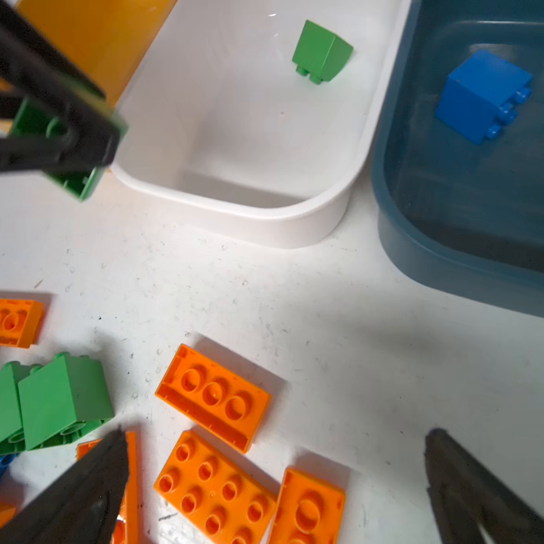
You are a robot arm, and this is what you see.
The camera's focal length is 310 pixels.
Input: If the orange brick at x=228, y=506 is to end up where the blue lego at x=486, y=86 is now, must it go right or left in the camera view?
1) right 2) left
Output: 1)
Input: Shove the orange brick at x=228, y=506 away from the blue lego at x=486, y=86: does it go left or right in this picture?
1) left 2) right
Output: 1)
